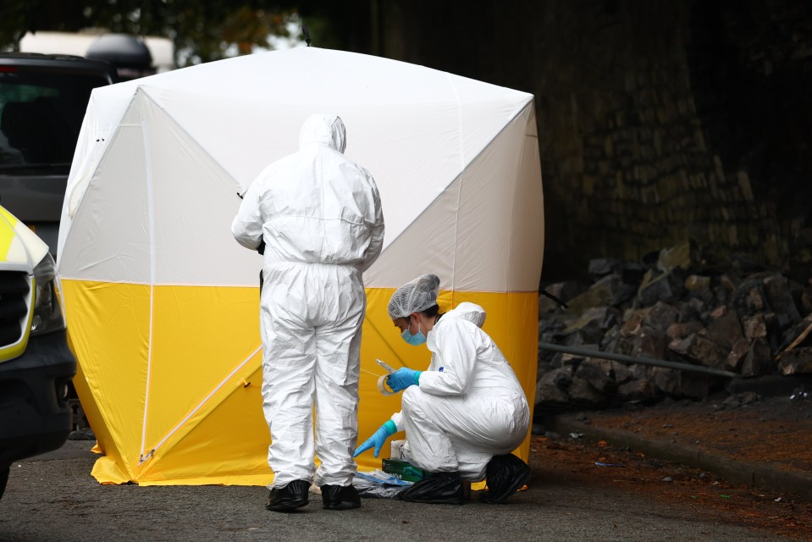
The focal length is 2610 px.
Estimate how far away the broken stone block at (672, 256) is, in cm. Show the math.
Edges: (657, 261), (691, 261)
Actual size ≈ 31.5 cm
Size in the image = 691 - 657 = 34 px
Depth = focal length × actual size / size in the image = 2610 × 31.5 / 34 = 2418.1 cm
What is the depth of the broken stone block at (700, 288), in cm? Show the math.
Edges: (685, 288), (711, 288)
Actual size ≈ 21.9 cm
Size in the image = 711 - 685 = 26 px
Depth = focal length × actual size / size in the image = 2610 × 21.9 / 26 = 2198.4 cm
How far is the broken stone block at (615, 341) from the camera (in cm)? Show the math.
Edges: (600, 347), (633, 347)
Actual size ≈ 26.6 cm
Size in the image = 633 - 600 = 33 px
Depth = focal length × actual size / size in the image = 2610 × 26.6 / 33 = 2103.8 cm
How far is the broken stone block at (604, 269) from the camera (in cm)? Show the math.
Edges: (587, 269), (621, 265)
Actual size ≈ 34.6 cm
Size in the image = √((621 - 587)² + (269 - 265)²) = 34 px
Depth = focal length × actual size / size in the image = 2610 × 34.6 / 34 = 2656.1 cm
